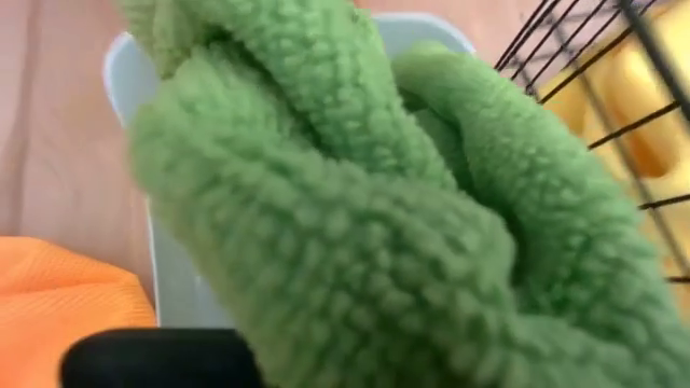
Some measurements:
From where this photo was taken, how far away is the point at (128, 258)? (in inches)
Estimated at 6.7 in.

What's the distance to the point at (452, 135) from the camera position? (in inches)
3.2 in or so.

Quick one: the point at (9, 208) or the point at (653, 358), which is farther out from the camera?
The point at (9, 208), it's more distant.

